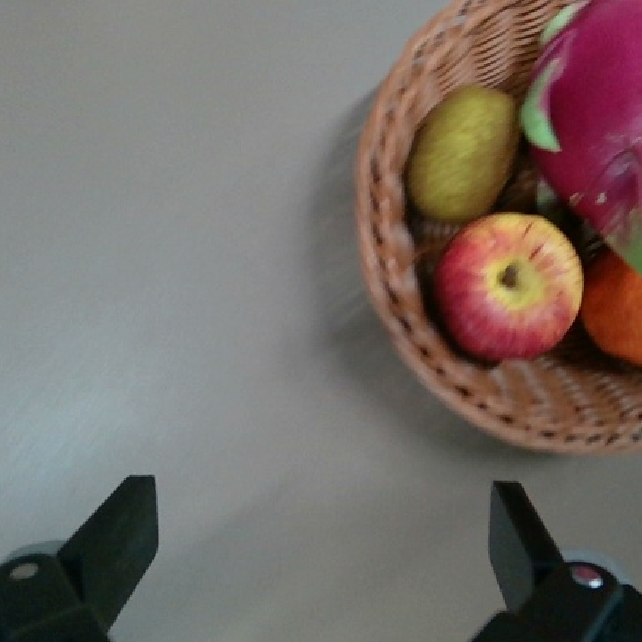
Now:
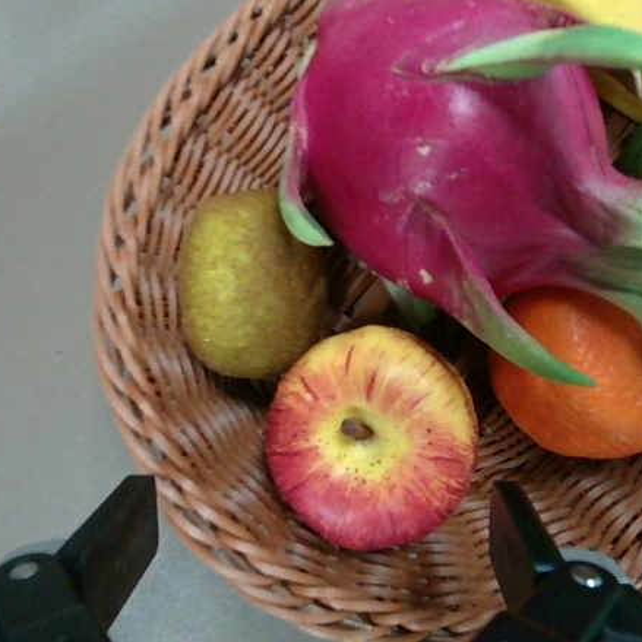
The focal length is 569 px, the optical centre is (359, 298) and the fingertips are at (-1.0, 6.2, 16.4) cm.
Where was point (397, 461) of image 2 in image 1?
[531, 304]
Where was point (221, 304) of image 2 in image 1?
[458, 159]
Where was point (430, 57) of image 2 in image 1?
out of view
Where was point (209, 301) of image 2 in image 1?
[450, 154]
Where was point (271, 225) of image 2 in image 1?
[510, 122]
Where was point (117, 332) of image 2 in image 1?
[381, 148]
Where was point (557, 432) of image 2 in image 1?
[622, 332]
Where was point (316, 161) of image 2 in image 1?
[562, 92]
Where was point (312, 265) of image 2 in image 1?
[513, 160]
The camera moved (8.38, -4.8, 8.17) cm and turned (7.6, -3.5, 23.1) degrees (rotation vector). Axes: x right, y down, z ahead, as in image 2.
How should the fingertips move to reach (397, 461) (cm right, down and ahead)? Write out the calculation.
Match in image 1: (531, 304)
Lens distortion: small
Without the rotation = (531, 304) rotated by (-7.6, 3.5, -23.1) degrees = (573, 302)
Shift in x = 573 − 397 = 176 px
Pixels from centre = 573 − 359 = 214 px
Depth = (focal length × move right − pixels from centre × move ahead) ÷ shift = (569 × 8.38 − 214 × 8.17) ÷ 176 = (4768.22 − 1748.38) ÷ 176 = 3019.84 ÷ 176 = 17.2 cm
Right of the camera = (x − centre x) × depth ÷ focal length = (397 − 359) × 17.2 ÷ 569 = 1.1 cm
Down from the camera = (y − centre y) × depth ÷ focal length = (461 − 298) × 17.2 ÷ 569 = 4.9 cm
From the fingertips = (right, down, depth) − fingertips = (1.1, 4.9, 17.2) − (-1.0, 6.2, 16.4) = (2.1, -1.3, 0.8) cm
Would the fingertips close on that exact spot? maybe
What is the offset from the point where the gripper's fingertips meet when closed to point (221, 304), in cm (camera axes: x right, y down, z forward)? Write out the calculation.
Match in image 1: (458, 159)
Lens distortion: small
Without the rotation = (458, 159) rotated by (-7.6, 3.5, -23.1) degrees = (443, 200)
Shift in x = 443 − 221 = 222 px
Pixels from centre = 443 − 359 = 84 px
Depth = (focal length × move right − pixels from centre × move ahead) ÷ shift = (569 × 8.38 − 84 × 8.17) ÷ 222 = (4768.22 − 686.28) ÷ 222 = 4081.94 ÷ 222 = 18.4 cm
Right of the camera = (x − centre x) × depth ÷ focal length = (221 − 359) × 18.4 ÷ 569 = -4.5 cm
Down from the camera = (y − centre y) × depth ÷ focal length = (304 − 298) × 18.4 ÷ 569 = 0.2 cm
From the fingertips = (right, down, depth) − fingertips = (-4.5, 0.2, 18.4) − (-1.0, 6.2, 16.4) = (-3.5, -6.0, 2.0) cm
Would the fingertips close on that exact spot? no
